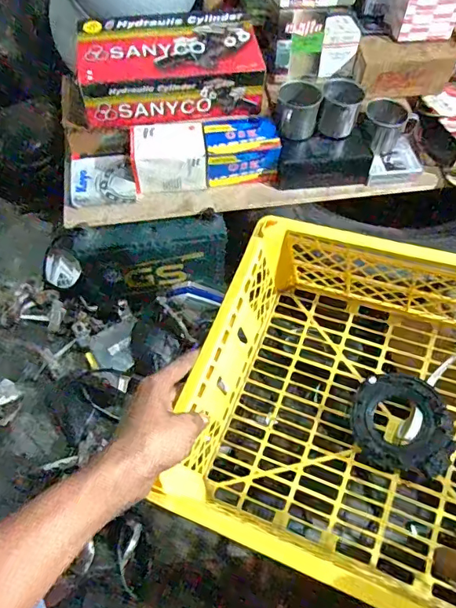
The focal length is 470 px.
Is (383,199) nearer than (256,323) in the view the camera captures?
No

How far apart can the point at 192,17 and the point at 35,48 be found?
1.447 ft

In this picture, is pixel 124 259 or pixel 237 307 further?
pixel 124 259

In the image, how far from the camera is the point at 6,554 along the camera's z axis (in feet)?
1.028

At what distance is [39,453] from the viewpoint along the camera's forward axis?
2.449ft

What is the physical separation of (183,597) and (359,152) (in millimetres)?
695

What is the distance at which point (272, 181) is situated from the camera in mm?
745

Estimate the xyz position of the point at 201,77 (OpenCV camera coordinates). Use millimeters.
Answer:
(-38, -320, 671)

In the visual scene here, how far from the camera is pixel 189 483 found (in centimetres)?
51.7

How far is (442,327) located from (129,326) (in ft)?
1.604

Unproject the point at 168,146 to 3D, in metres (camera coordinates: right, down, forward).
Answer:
(-0.090, -0.237, 0.716)

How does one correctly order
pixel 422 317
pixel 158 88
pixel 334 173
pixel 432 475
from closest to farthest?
pixel 432 475
pixel 422 317
pixel 158 88
pixel 334 173

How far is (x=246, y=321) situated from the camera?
1.786 ft

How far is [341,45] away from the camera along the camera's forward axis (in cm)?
75.3

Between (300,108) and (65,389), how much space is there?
1.891ft

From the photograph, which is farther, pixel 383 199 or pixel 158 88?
pixel 383 199

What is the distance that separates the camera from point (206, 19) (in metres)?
0.716

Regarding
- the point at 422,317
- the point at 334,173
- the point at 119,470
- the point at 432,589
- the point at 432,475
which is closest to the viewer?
the point at 119,470

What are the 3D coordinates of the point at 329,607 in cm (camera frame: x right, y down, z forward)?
(13.8, 41.3, 64.7)

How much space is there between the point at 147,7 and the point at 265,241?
502mm

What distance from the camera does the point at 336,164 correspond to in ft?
2.464

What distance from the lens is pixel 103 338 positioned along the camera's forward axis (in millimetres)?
814

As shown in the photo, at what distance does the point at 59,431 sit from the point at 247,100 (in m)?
0.591
